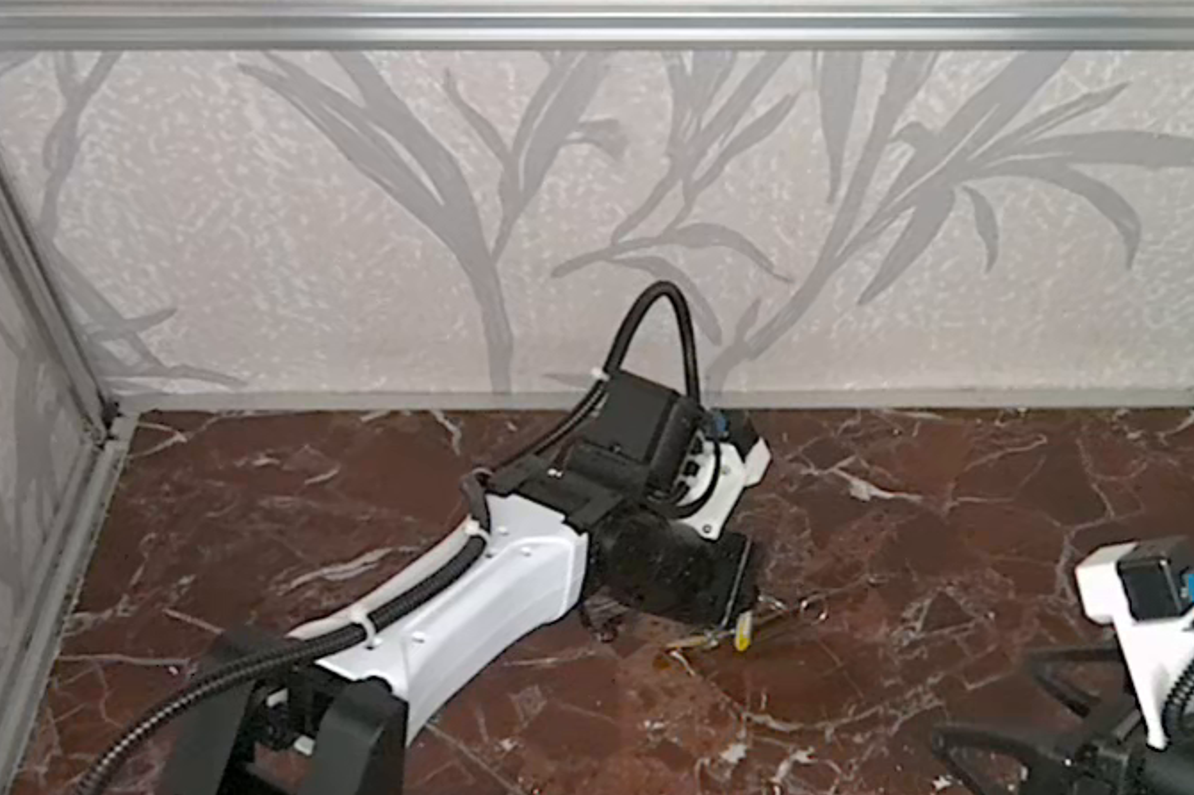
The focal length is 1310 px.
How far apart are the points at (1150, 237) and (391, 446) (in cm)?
70.9
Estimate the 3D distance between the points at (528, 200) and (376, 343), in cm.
22.1
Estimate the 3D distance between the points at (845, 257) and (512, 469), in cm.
54.0
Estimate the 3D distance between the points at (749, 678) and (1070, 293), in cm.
47.9
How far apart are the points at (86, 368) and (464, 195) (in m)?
0.41
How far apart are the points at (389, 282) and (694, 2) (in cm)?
37.9
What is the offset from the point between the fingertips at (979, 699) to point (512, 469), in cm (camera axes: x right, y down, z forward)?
-25.4, -12.4, 3.4
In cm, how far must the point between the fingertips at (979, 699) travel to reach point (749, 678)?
35.7
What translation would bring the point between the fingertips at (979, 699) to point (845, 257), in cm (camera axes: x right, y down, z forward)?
-0.7, -33.0, 46.8
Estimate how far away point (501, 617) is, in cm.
65.8
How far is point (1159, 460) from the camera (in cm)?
120.7
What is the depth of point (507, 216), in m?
1.13
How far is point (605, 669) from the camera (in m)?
1.05
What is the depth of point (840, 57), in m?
1.03
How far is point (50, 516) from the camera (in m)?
1.23
